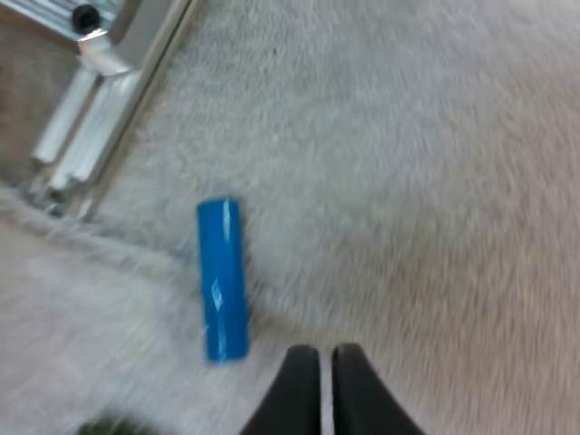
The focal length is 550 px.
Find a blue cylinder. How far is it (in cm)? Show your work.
Position in the image: (218, 215)
Edges: (216, 198), (229, 360)
Apparent size = √((229 - 216)² + (360 - 198)²) = 163 px
True size ≈ 6.6 cm
Distance from the camera = focal length · true size / apparent size = 550 · 6.6 / 163 = 22.3 cm
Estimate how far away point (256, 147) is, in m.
0.242
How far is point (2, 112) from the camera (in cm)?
24.1
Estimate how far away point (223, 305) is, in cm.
22.5
